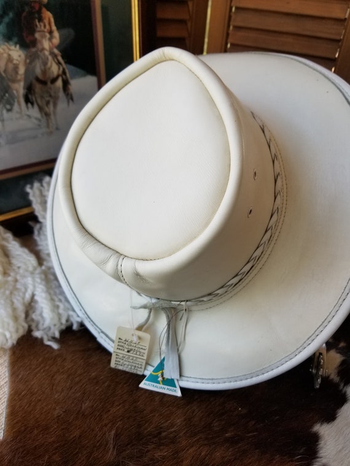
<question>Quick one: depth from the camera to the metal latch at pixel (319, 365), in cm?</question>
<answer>61 cm</answer>
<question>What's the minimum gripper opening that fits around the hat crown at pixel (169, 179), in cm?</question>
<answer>17 cm</answer>
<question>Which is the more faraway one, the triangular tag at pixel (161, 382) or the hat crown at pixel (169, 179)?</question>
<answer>The triangular tag</answer>
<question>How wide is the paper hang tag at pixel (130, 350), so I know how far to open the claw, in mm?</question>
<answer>33 mm</answer>
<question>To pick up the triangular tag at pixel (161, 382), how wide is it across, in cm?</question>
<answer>4 cm</answer>
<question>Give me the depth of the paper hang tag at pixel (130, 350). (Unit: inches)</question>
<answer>24 in</answer>
